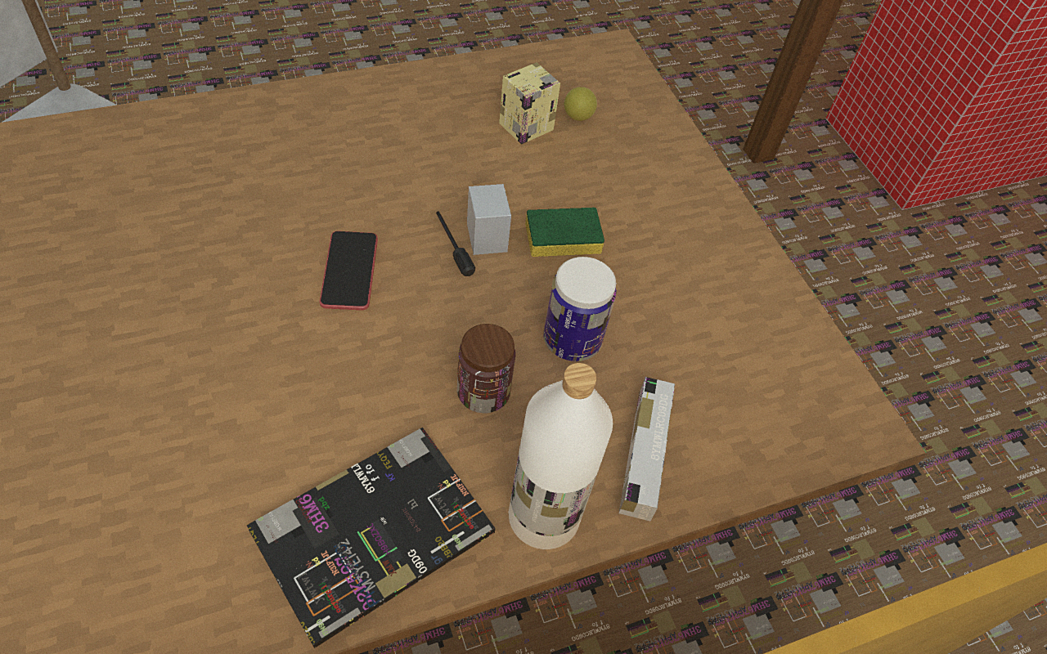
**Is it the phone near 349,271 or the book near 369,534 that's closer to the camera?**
The book

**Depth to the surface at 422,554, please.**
Around 38.3 inches

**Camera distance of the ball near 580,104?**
Around 56.2 inches

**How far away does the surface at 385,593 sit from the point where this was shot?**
Around 37.1 inches

